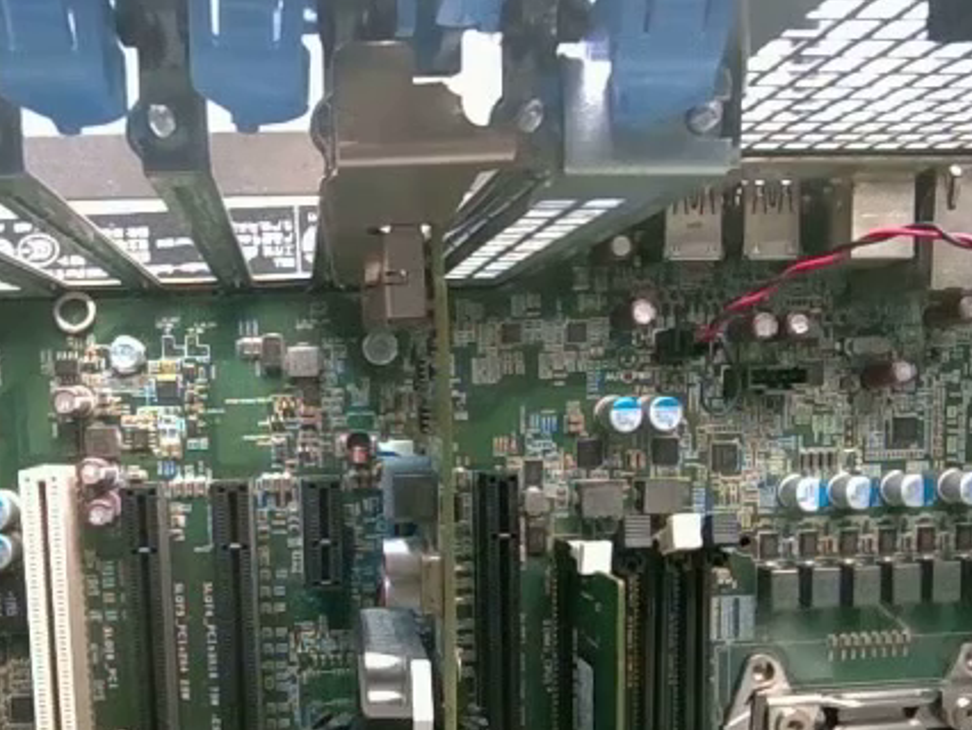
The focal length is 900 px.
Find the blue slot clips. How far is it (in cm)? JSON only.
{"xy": [247, 26], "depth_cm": 8.6}
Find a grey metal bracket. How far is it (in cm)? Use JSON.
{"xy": [405, 174], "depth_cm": 10.6}
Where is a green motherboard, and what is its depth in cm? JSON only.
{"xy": [270, 379], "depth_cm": 20.8}
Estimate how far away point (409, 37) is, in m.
0.097
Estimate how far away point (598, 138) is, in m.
0.101
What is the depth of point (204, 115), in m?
0.097
